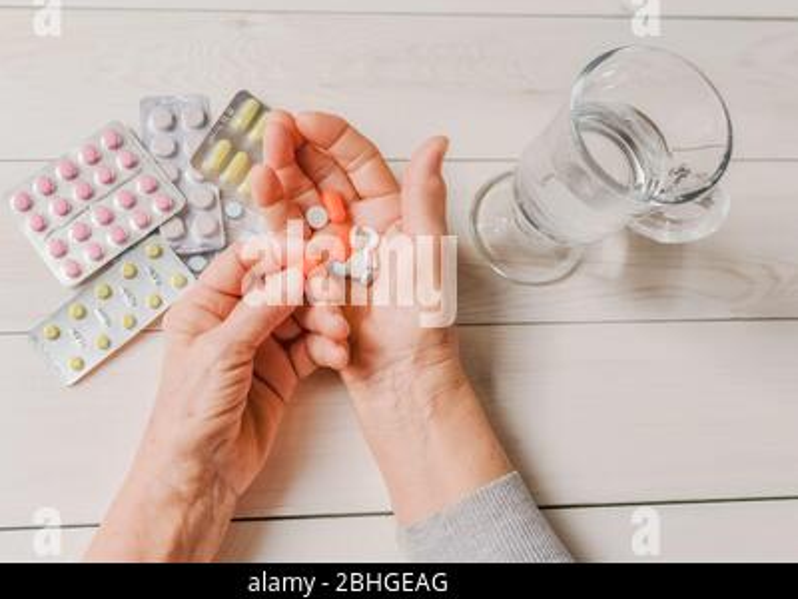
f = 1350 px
camera range to the glass rim:
64.5 cm
width across the pink pill blister pack at (94, 204):
5.8 cm
distance the glass of water at (611, 168) to the glass rim at (701, 76):
6.0 cm
viewer distance to the glass of water:
66.3 cm
estimated width of the glass rim:
8.0 cm
